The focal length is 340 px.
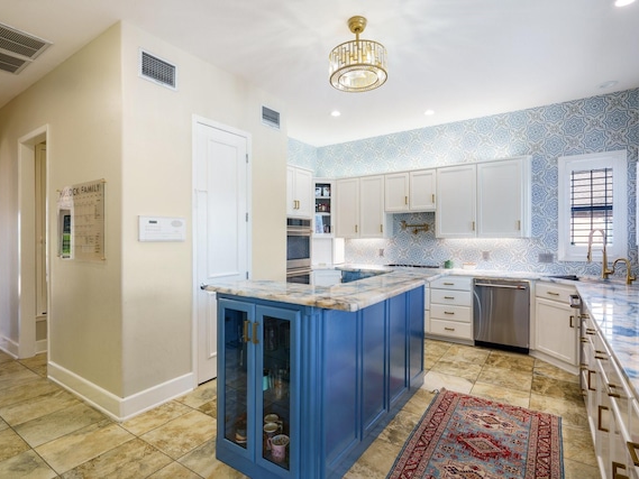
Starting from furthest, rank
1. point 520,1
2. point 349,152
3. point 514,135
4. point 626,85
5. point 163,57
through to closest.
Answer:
point 349,152
point 514,135
point 626,85
point 163,57
point 520,1

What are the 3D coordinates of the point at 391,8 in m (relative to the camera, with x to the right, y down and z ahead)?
(0.52, -1.66, 2.38)

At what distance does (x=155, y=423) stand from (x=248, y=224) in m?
1.90

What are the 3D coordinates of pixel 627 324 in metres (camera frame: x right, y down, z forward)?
(1.53, 0.42, 1.60)

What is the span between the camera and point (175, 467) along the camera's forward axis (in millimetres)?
2032

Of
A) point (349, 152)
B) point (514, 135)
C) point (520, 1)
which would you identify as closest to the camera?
point (520, 1)

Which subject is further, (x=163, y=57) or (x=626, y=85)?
(x=626, y=85)

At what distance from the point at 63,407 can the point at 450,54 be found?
4436mm

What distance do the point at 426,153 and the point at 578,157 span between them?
6.25 feet

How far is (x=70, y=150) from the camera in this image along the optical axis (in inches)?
122

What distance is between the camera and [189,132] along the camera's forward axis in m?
3.01

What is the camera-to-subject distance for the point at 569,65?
3126 mm

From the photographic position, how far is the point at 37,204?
401cm

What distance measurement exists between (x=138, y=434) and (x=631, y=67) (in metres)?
5.31

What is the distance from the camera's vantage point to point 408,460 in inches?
80.0

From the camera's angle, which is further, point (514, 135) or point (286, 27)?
point (514, 135)

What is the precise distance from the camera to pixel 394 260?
210 inches

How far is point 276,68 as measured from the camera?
3298mm

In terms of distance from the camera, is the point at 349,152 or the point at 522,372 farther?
the point at 349,152

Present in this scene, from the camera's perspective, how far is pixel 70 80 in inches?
122

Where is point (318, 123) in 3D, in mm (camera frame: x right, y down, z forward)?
(-7, -1680, 4880)

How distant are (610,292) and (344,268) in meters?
3.31

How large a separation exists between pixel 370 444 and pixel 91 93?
3442 millimetres
